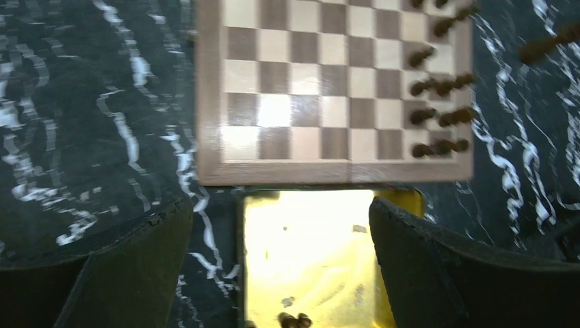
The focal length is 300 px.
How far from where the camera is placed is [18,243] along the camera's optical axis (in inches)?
10.14

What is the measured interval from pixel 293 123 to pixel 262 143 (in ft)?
0.12

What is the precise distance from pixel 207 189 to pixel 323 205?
0.12 metres

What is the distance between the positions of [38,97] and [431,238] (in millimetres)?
327

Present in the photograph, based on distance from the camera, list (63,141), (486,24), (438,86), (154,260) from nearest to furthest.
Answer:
(154,260) → (63,141) → (438,86) → (486,24)

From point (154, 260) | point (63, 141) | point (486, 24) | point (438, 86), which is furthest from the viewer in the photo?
point (486, 24)

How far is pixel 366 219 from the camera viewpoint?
31.4 centimetres

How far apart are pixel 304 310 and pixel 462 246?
254mm

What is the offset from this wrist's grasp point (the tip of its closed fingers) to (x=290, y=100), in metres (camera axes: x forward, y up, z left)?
(0.130, 0.080, -0.008)

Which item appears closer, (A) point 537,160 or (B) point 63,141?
(B) point 63,141

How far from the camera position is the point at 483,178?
34.8 centimetres

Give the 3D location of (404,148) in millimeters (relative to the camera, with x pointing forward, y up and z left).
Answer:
(300, 19, -122)

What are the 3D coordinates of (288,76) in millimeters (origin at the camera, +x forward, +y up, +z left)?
(279, 86, -4)

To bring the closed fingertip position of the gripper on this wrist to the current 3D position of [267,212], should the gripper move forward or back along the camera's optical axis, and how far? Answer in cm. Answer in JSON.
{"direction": "forward", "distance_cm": 14.5}

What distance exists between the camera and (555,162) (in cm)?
36.7

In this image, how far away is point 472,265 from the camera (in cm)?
6.9

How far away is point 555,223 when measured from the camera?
0.37 meters

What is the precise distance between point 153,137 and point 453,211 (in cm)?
33.5

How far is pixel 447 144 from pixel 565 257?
24.9cm

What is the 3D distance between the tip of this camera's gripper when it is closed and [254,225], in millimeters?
150

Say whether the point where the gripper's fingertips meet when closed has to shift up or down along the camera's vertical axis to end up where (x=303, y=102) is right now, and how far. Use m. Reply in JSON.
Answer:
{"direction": "up", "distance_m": 0.079}

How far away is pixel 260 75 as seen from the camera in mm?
274

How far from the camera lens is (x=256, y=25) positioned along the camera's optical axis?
0.899 ft

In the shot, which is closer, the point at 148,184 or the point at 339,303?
the point at 148,184

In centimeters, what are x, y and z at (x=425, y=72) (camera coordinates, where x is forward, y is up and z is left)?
(30.6, 9.9, -14.6)

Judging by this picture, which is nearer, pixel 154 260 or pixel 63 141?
pixel 154 260

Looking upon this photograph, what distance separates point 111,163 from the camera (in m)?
0.27
